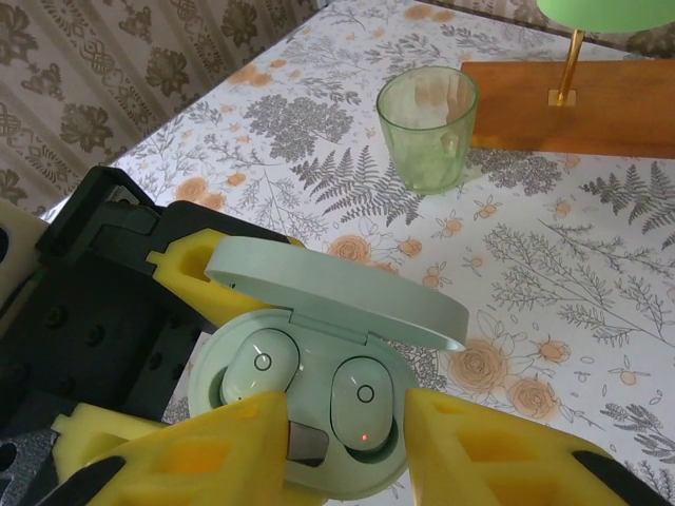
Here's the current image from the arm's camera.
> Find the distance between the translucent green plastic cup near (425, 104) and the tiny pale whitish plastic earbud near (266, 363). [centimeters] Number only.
33.8
